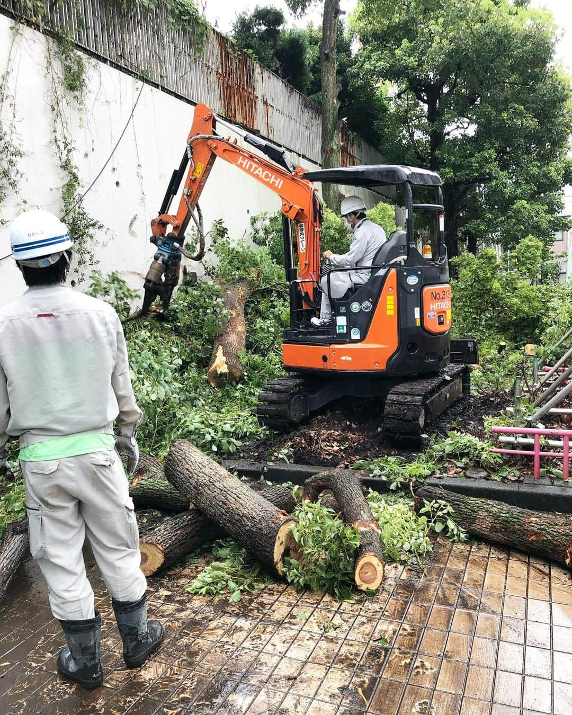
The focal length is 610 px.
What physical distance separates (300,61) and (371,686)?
777 inches

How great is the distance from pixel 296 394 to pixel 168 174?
587 centimetres

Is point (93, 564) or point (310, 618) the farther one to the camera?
point (93, 564)

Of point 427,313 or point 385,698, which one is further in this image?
point 427,313

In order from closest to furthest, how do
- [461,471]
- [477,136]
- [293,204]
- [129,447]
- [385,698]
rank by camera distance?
[385,698]
[129,447]
[461,471]
[293,204]
[477,136]

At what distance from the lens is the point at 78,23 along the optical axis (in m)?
8.44

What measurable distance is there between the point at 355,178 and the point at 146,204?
4.91 metres

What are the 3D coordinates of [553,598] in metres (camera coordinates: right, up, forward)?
(1.57, -1.41, 3.57)

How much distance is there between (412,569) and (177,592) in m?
1.53

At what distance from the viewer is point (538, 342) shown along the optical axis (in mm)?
10680

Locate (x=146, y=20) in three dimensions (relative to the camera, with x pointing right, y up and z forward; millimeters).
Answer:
(-2249, 5444, 9867)

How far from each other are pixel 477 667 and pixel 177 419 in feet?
13.9

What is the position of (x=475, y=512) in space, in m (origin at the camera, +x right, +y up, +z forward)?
(1.34, -1.10, 4.30)

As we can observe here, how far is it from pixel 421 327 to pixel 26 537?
3957mm

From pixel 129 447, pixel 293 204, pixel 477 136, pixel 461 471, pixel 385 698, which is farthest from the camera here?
pixel 477 136

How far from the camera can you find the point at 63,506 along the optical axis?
290cm

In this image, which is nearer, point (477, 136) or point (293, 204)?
point (293, 204)

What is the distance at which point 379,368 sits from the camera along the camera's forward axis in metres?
6.05

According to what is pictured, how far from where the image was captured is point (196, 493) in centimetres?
424

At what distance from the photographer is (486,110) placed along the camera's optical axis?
19.3 m

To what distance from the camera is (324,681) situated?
2.91 m

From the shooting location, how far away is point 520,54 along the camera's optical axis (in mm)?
18766

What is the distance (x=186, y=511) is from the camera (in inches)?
172
